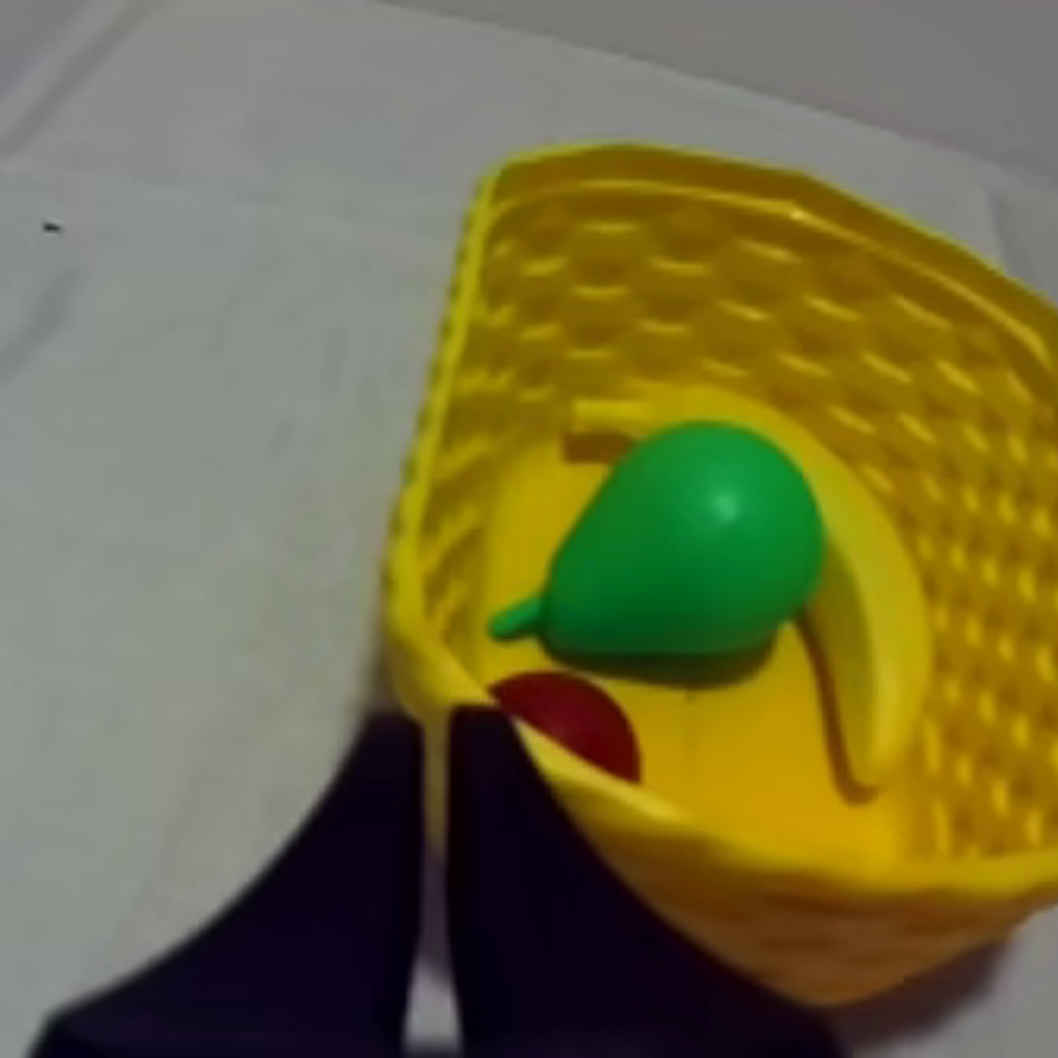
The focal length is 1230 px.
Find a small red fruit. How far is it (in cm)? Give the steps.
Position in the image: (587, 710)
Endpoints: (517, 677), (638, 751)
Span in the image = √((638 − 517)² + (751 − 677)²) = 142 px
Real span ≈ 3.4 cm
Distance from the camera = focal length × real span / span in the image = 1230 × 3.4 / 142 = 29.5 cm
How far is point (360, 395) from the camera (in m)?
0.402
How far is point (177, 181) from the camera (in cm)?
47.3
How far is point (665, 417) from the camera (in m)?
0.383
